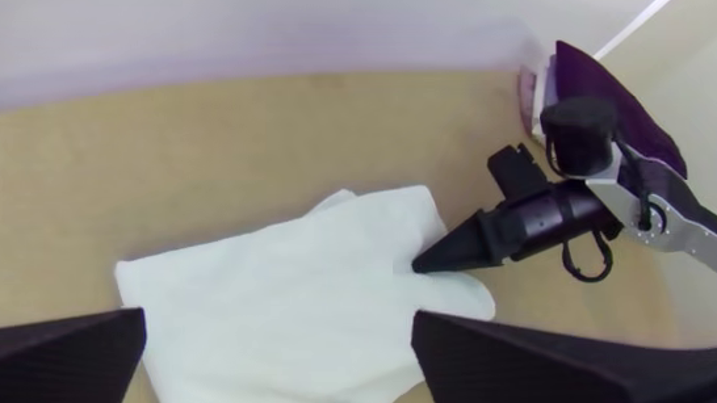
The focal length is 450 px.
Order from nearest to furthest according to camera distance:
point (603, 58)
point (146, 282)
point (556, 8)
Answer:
1. point (146, 282)
2. point (556, 8)
3. point (603, 58)

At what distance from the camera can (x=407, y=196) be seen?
0.45 meters

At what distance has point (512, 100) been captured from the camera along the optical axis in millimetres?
691

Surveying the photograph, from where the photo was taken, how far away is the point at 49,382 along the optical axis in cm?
5.7

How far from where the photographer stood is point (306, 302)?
1.242ft

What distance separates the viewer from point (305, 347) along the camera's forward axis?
365 mm

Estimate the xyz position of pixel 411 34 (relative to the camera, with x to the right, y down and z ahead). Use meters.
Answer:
(0.090, -0.260, 0.677)

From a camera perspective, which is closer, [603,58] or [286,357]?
[286,357]

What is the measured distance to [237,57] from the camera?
0.56m

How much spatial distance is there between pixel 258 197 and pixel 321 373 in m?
0.18

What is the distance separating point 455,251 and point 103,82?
450mm

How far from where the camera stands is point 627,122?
24.00 inches

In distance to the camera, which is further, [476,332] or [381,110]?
[381,110]

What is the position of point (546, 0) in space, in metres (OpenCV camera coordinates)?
(0.358, -0.359, 0.722)

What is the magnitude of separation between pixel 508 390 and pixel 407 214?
362 mm

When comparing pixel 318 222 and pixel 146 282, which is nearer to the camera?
pixel 146 282

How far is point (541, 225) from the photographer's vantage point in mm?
374

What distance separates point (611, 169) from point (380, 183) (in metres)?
0.25

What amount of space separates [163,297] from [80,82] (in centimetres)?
31.2

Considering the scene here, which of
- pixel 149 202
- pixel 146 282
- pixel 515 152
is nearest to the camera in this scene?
pixel 146 282

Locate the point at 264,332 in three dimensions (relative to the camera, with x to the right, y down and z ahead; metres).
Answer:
(-0.075, 0.109, 0.358)

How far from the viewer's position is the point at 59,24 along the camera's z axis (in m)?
0.37

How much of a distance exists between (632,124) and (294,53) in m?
0.53
